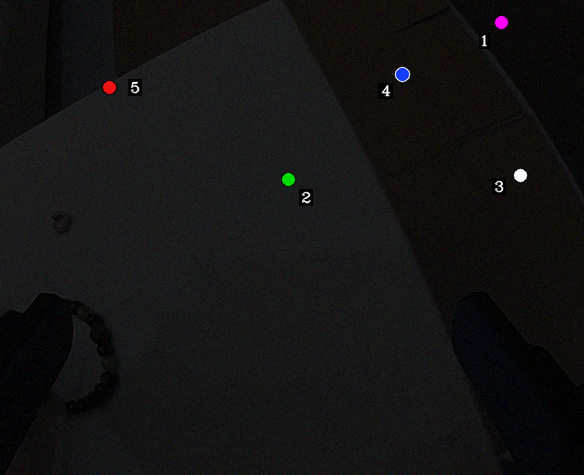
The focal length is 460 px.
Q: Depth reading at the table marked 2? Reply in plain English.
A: The camera sees the table marked 2 at a depth of 8.5 in.
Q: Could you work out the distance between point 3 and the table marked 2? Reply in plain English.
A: The Euclidean distance from point 3 to the table marked 2 measures 21.6 in.
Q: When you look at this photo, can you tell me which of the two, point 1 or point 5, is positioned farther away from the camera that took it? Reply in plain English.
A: Depth comparison of point 1 and point 5: the farther is point 1.
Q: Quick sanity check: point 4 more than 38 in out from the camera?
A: no
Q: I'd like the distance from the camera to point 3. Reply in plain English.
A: In this image, the depth of point 3 is roughly 24.8 in.
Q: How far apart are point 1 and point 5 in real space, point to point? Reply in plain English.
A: From point 1 to point 5 it is 24.7 in.
